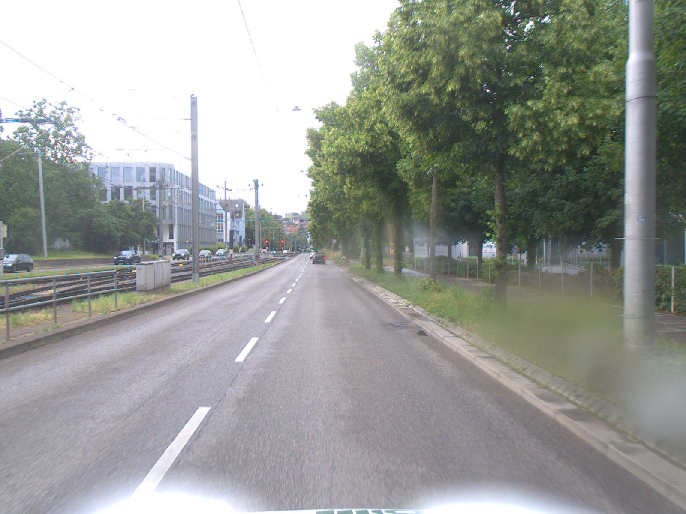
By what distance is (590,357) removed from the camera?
884 centimetres

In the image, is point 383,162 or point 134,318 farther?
point 383,162

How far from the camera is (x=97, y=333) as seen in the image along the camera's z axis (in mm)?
13032

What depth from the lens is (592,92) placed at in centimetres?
1288

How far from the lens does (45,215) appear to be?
72.0 m

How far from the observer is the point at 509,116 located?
1354cm

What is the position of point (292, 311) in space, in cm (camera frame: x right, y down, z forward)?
(-135, 138, 1849)

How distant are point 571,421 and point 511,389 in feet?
5.26

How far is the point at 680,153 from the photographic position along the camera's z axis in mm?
14630

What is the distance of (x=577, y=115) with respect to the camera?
470 inches

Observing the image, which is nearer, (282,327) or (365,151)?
(282,327)

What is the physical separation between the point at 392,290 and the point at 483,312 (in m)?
10.9

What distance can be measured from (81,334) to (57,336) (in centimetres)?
105

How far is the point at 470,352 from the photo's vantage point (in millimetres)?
10411

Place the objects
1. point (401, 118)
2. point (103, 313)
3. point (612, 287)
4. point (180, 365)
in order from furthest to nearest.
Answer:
point (612, 287), point (103, 313), point (401, 118), point (180, 365)

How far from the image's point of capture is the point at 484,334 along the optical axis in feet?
37.2

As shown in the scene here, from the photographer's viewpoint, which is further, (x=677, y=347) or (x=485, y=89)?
(x=485, y=89)

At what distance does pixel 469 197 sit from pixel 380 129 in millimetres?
11976

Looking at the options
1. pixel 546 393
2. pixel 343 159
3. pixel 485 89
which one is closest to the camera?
pixel 546 393

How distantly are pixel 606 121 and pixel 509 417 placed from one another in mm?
7576

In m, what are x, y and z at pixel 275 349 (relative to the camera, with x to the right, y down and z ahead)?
(-1.10, 1.42, 11.16)

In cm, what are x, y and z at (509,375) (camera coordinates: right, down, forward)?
(200, 135, 832)

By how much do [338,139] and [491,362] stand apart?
22.4 meters
